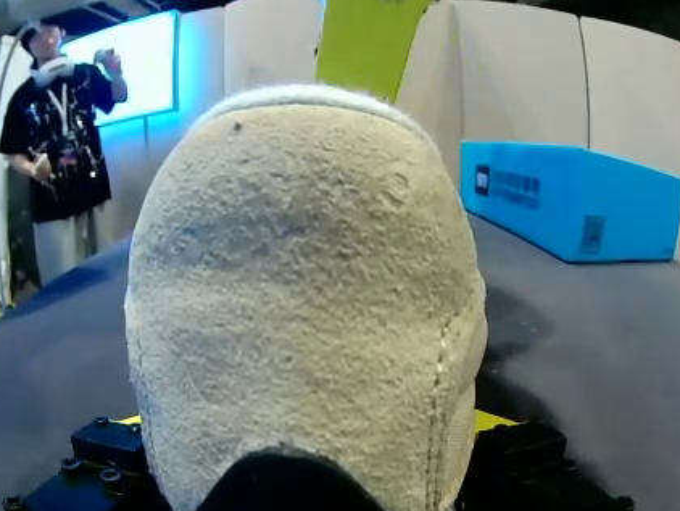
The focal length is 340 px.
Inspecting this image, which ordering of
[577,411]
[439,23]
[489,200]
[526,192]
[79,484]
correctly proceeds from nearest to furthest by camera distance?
[79,484] → [577,411] → [526,192] → [489,200] → [439,23]

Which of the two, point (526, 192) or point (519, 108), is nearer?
point (526, 192)

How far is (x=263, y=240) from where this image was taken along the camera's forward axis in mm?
54

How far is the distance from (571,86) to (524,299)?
6.492ft

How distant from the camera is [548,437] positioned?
6.8 centimetres

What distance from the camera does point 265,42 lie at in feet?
5.188

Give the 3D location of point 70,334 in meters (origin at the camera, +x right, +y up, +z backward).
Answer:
(-0.213, -0.059, -0.200)

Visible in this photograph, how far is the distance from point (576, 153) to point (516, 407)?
12.87 inches

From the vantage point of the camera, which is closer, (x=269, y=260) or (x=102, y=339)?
(x=269, y=260)

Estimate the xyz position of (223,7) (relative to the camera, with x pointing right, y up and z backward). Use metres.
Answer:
(-0.689, 1.568, -1.606)

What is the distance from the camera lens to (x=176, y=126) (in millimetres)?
1722

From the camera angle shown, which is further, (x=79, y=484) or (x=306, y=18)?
(x=306, y=18)

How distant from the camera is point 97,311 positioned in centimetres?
24.1

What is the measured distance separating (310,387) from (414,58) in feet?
6.293

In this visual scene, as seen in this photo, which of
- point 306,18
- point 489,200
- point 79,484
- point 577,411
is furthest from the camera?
point 306,18

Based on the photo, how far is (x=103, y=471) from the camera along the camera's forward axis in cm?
5.4

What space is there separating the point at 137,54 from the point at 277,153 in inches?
84.75

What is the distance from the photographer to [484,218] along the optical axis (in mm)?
575

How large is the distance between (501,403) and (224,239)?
15.8 cm

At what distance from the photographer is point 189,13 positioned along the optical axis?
1.517 metres

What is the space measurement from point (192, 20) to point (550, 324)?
2.233 metres

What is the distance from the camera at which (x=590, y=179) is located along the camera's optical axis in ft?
1.052

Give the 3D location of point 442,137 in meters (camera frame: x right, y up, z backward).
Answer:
(0.570, 0.656, -1.748)
